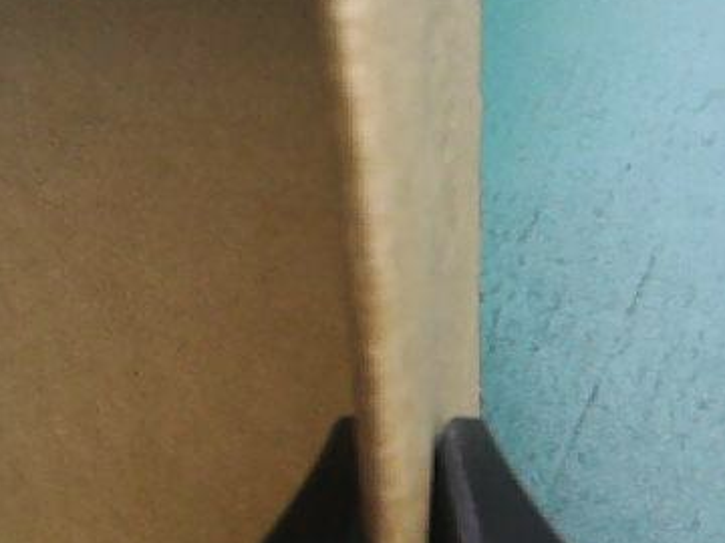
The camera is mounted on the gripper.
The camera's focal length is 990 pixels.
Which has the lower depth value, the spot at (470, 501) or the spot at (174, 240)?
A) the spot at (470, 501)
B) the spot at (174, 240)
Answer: A)
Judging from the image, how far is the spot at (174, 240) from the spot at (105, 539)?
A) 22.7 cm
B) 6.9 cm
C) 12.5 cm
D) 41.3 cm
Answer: B)
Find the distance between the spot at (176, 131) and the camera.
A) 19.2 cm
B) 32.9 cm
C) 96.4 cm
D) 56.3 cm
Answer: A)
